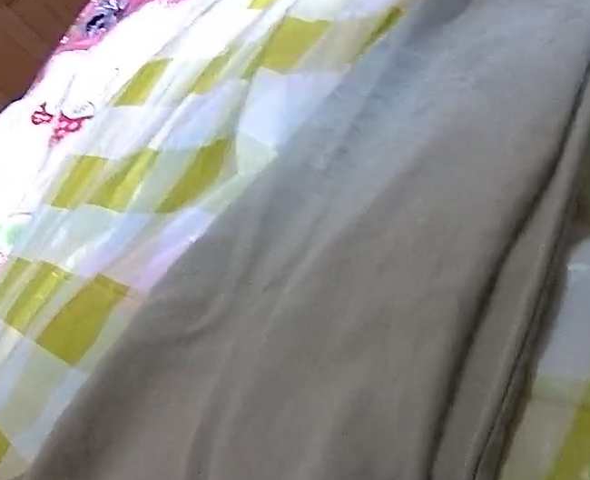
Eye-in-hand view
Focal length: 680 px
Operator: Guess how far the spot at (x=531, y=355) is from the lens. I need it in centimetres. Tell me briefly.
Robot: Close to 16.6 centimeters.
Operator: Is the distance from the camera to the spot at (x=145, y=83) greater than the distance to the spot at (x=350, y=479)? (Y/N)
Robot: Y
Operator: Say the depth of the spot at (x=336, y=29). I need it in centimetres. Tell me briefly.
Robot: 43.7 centimeters.
